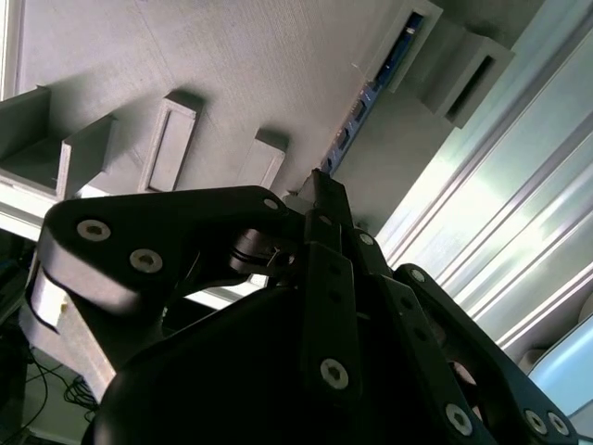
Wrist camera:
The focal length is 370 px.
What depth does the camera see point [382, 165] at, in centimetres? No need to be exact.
about 20 cm

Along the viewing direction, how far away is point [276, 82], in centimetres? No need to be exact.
about 18 cm

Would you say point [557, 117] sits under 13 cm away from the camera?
no

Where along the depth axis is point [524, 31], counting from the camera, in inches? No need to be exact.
about 7 in

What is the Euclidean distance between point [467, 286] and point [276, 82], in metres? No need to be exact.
about 0.18 m

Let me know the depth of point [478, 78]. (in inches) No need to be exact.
about 6 in

